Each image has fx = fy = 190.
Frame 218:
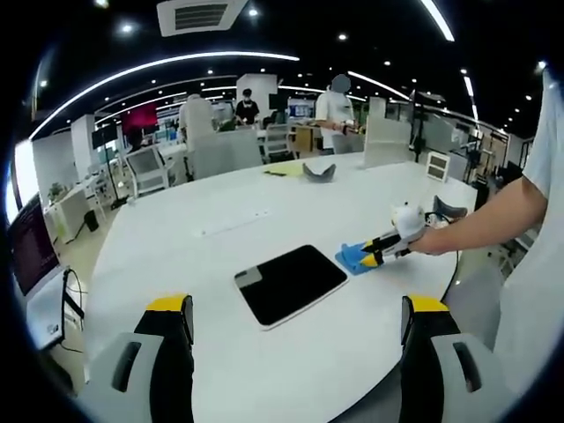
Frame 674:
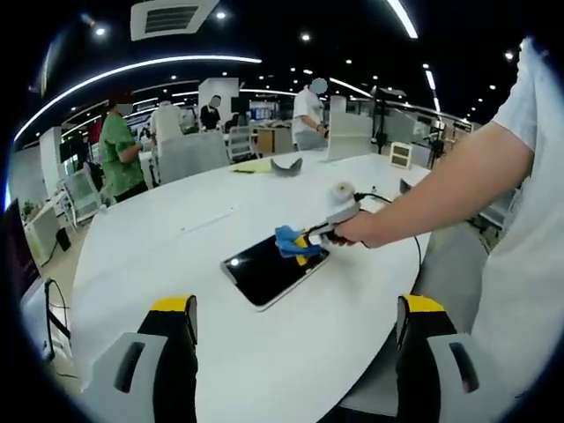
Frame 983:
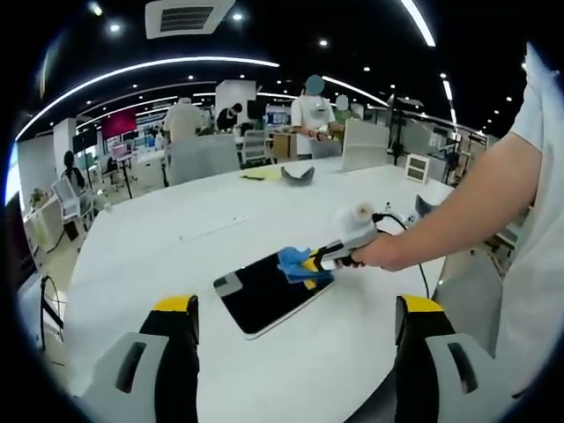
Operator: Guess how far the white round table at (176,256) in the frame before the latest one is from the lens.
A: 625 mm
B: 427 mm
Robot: B: 427 mm
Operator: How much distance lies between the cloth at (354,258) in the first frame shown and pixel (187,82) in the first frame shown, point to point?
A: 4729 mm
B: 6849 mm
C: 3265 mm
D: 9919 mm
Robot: B: 6849 mm
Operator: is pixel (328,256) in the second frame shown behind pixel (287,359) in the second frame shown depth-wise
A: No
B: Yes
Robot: B: Yes
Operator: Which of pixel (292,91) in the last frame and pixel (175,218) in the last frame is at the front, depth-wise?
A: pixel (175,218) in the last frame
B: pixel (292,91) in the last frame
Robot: A: pixel (175,218) in the last frame
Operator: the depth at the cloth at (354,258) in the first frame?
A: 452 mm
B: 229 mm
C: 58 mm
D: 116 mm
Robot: A: 452 mm
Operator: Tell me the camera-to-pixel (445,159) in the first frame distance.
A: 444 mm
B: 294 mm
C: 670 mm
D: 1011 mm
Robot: D: 1011 mm
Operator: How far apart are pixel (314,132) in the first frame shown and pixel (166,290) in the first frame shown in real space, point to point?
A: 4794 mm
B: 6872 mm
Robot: A: 4794 mm
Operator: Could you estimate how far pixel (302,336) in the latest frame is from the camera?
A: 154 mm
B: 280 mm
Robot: B: 280 mm
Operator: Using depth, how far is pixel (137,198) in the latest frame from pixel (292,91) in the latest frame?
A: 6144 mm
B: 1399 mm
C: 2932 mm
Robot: A: 6144 mm
